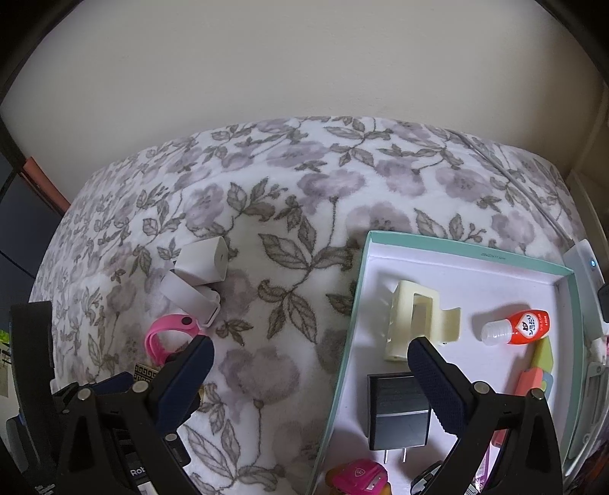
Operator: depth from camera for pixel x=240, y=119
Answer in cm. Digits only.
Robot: 34.8
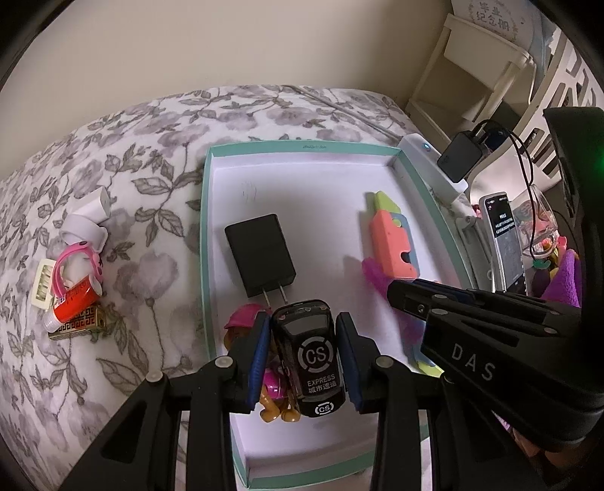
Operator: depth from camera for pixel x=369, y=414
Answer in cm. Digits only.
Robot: 14.7
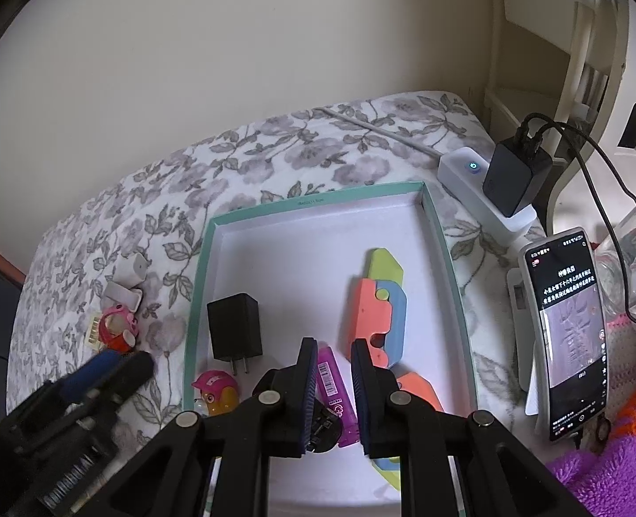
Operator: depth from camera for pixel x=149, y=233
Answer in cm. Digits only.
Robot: 35.2
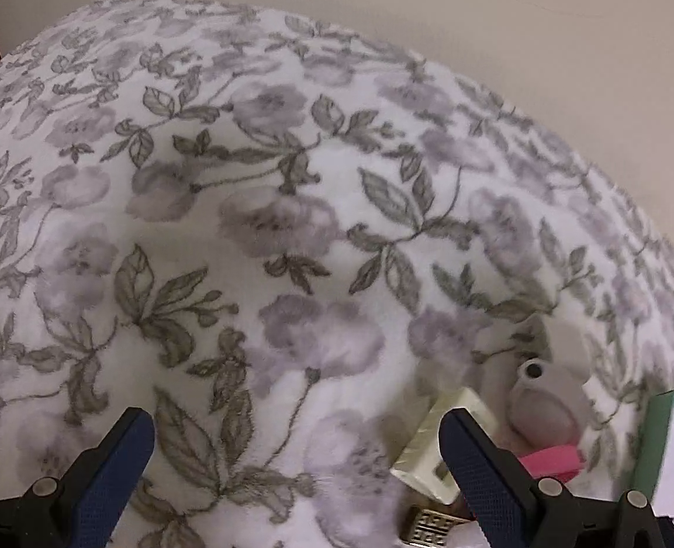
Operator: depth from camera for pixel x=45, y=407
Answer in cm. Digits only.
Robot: 14.0
